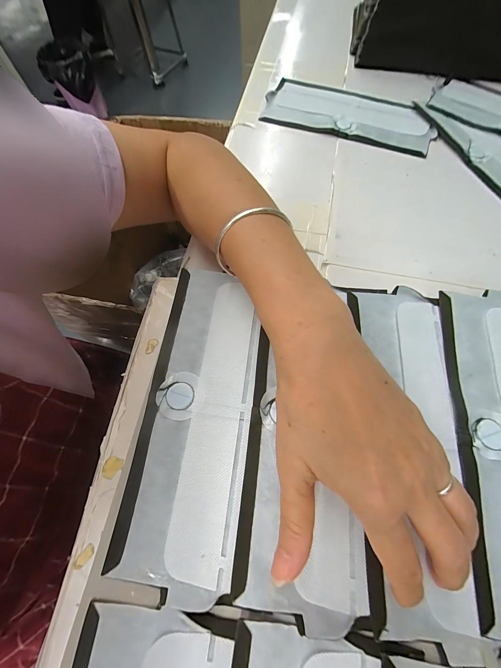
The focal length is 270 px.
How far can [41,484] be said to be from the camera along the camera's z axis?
215mm

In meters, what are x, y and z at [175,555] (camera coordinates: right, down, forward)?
(-0.049, 0.143, 0.174)

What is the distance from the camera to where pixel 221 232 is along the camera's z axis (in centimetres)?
19.5

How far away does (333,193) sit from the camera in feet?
1.072

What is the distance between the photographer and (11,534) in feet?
0.633

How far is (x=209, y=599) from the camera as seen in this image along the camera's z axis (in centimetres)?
16.6

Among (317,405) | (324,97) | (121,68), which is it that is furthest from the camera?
(121,68)

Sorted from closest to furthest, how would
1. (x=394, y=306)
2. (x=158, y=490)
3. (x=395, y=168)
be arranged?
(x=158, y=490) < (x=394, y=306) < (x=395, y=168)

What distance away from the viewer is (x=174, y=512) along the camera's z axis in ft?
0.597

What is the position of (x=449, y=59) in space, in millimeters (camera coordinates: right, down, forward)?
(310, -428, 419)

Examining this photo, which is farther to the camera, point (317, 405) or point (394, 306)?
point (394, 306)

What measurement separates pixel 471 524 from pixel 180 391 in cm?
19.4

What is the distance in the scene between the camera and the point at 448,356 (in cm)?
22.1

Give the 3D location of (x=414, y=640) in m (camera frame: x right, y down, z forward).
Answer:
(0.097, 0.181, 0.159)

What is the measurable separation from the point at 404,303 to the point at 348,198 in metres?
0.158

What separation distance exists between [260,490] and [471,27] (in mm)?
637

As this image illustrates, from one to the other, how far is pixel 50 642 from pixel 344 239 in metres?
0.394

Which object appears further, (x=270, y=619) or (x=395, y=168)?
(x=395, y=168)

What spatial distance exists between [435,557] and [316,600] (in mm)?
78

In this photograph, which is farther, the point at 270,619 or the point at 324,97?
the point at 324,97

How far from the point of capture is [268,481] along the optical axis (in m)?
0.189

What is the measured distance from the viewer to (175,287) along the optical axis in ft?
0.820

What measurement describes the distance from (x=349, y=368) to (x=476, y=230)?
28.2cm
